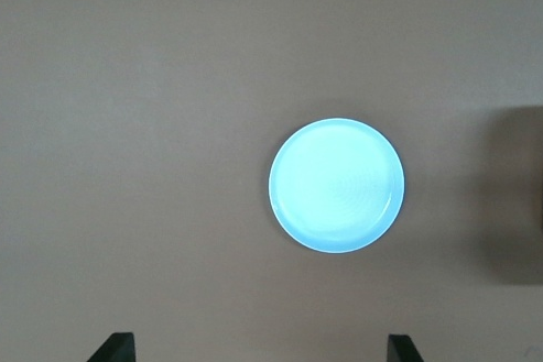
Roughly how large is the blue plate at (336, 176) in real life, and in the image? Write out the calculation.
Real span ≈ 18.7 cm
Edges: (288, 233), (384, 137)
Span in pixels = √((384 − 288)² + (233 − 137)²) = 136 px
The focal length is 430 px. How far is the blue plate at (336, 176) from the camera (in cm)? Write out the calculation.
Depth = focal length × real span / span in pixels = 430 × 18.7 / 136 = 59.1 cm
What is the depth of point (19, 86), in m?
0.588
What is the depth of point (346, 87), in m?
0.591
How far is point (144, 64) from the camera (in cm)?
58.6
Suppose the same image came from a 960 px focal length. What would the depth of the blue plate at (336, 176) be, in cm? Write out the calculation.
Depth = focal length × real span / span in pixels = 960 × 18.7 / 136 = 132.0 cm
